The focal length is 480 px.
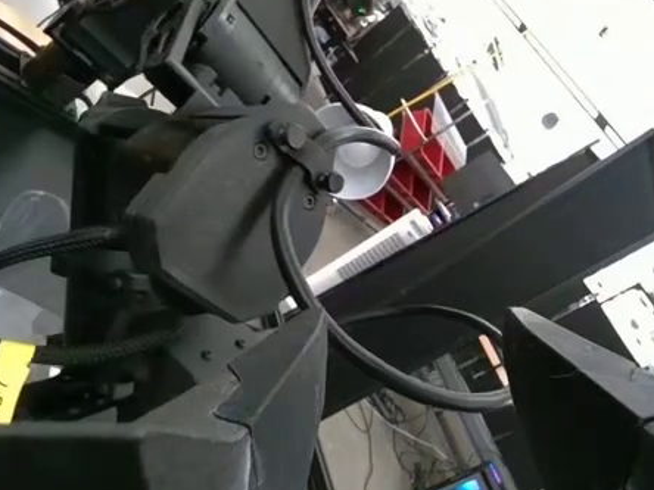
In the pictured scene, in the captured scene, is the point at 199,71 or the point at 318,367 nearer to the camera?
the point at 318,367

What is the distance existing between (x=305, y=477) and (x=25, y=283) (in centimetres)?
44.3

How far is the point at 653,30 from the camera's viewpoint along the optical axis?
3143 mm

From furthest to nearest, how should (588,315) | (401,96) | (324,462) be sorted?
(401,96), (588,315), (324,462)

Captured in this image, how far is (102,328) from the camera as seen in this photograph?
209 millimetres

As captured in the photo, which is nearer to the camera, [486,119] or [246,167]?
[246,167]

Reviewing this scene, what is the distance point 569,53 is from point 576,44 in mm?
79

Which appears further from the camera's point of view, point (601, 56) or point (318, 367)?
point (601, 56)

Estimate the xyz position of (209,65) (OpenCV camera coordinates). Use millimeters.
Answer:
(-54, -83, 225)

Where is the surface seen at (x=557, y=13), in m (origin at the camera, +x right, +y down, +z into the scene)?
(1.840, -1.847, 3.629)

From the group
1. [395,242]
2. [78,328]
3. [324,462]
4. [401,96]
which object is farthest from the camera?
[401,96]

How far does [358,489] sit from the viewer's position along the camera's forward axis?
2.056m

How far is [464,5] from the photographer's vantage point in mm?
3971

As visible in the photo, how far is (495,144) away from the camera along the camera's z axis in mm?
3672

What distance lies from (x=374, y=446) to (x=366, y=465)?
0.179 m

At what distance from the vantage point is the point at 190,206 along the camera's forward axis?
0.150 m

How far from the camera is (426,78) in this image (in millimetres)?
3960

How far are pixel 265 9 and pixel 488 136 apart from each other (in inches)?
148.36

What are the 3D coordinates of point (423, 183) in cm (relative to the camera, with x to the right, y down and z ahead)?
(77.5, -49.2, 373.9)

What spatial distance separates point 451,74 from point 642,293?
7.366 ft

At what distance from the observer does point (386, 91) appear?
408.1 cm

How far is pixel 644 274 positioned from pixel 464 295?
2481 mm

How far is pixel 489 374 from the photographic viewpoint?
118.86 inches
